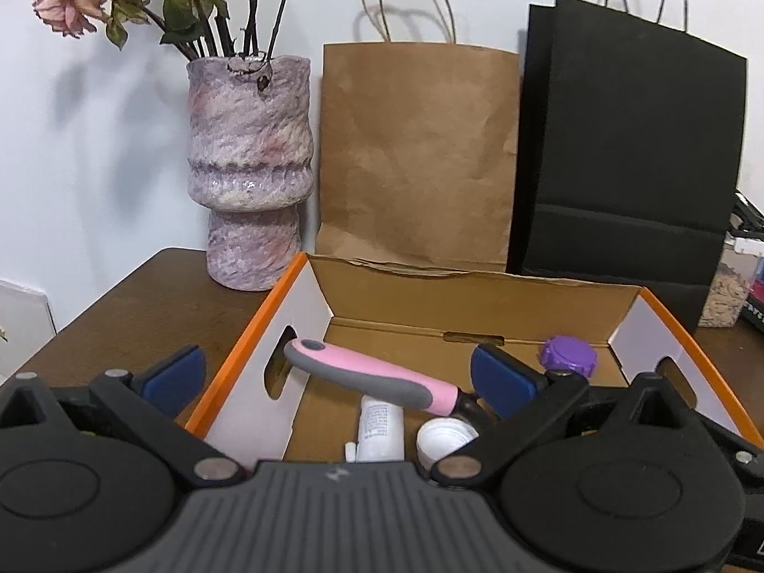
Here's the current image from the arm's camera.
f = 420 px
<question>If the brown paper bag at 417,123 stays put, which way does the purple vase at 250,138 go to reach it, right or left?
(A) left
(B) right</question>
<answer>(B) right</answer>
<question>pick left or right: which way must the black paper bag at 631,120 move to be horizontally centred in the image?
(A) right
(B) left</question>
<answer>(B) left</answer>
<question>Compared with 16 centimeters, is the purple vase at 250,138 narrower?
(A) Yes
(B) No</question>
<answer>(A) Yes</answer>
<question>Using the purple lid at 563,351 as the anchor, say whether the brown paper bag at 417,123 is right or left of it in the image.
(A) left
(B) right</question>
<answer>(A) left</answer>
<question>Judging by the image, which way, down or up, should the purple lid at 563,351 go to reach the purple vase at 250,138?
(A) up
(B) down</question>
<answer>(A) up</answer>
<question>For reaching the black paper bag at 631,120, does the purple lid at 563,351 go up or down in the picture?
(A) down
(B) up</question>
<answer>(B) up</answer>
